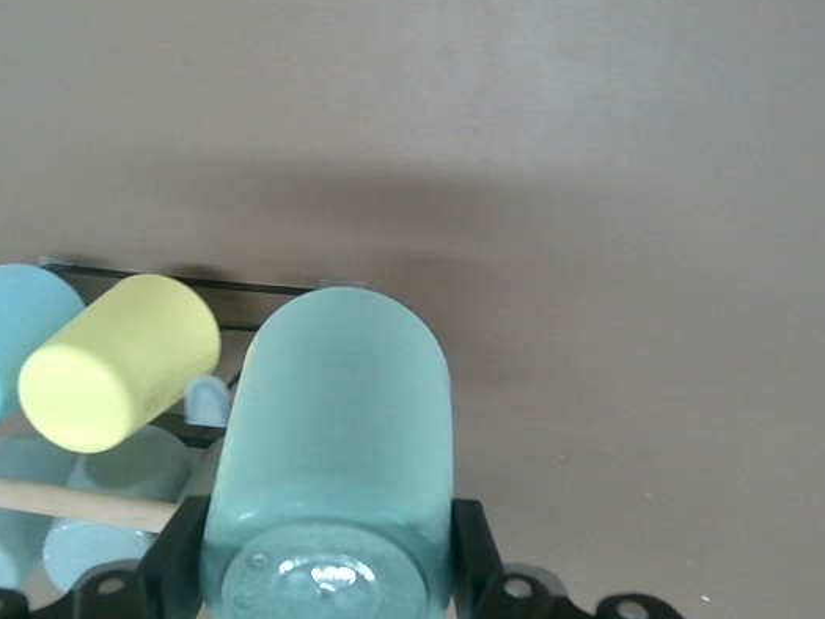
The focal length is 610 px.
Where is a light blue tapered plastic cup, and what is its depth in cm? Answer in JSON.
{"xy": [326, 555], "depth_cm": 12.3}
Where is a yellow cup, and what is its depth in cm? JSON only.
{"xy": [115, 368], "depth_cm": 27.7}
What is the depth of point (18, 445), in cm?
37.9
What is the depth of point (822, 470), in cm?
41.2
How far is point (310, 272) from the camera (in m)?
0.416
